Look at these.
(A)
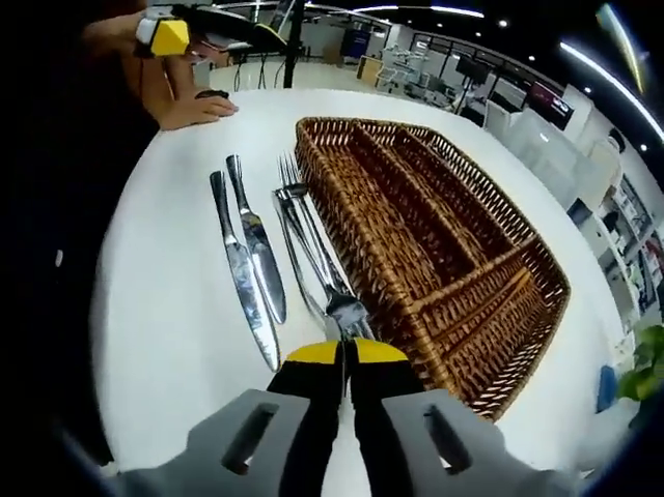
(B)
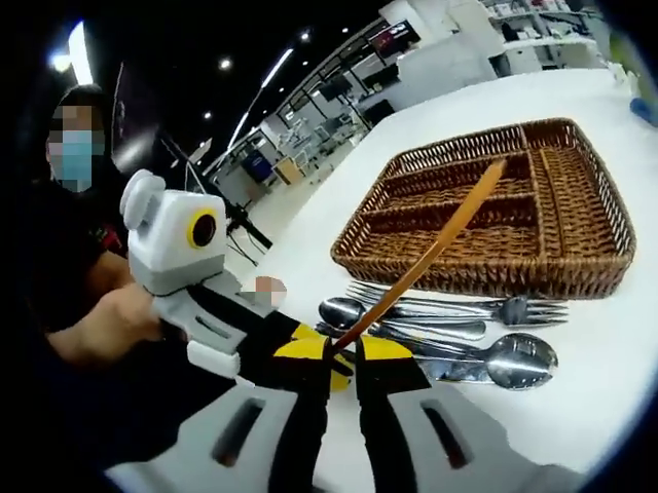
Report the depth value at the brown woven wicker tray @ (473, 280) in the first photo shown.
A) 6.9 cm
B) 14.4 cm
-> B
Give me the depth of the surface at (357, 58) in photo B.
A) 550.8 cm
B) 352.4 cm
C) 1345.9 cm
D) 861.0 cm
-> B
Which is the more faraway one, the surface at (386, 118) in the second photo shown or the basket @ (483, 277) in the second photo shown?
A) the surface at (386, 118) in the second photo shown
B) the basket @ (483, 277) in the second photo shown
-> A
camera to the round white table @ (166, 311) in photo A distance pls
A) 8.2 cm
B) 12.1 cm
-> B
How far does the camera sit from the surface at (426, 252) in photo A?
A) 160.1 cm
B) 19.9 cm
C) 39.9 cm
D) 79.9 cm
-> B
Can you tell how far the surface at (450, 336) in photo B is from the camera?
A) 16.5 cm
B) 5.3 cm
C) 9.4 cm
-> A
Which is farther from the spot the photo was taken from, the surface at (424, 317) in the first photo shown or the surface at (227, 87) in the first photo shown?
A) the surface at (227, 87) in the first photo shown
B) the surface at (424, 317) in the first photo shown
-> A
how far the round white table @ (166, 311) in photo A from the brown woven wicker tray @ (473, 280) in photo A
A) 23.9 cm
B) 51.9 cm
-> A
